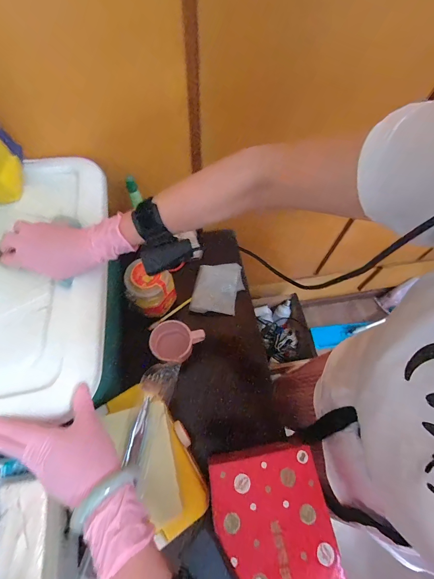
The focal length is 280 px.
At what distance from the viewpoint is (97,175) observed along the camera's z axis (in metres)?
0.523

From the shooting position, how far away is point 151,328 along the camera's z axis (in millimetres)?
667

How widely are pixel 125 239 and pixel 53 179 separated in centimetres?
27.0

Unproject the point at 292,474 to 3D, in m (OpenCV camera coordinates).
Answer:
(0.104, 0.253, 0.384)

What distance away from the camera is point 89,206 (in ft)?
1.653

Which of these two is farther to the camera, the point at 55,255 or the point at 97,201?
the point at 97,201

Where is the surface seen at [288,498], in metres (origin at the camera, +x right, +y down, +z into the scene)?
(0.095, 0.276, 0.372)

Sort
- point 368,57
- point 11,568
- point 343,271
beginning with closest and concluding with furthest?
1. point 368,57
2. point 11,568
3. point 343,271

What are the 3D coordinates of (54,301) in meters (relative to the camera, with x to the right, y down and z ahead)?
(-0.235, 0.018, 0.405)

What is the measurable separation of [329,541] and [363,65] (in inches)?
23.30

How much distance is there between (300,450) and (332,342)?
1141 mm

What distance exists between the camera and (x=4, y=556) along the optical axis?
378 mm

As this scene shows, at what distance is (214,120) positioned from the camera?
535mm

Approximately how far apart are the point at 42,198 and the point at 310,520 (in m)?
0.651

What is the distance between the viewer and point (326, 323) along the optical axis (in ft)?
4.961

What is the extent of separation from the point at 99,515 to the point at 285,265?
110.7 cm

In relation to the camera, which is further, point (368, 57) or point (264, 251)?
point (264, 251)

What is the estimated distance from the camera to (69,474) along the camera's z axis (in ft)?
0.879

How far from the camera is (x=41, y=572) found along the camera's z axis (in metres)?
0.375

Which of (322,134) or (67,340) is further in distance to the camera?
(322,134)

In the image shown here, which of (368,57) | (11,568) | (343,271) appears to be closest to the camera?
(368,57)

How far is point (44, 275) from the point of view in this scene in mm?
415

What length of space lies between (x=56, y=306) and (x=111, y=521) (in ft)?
0.909
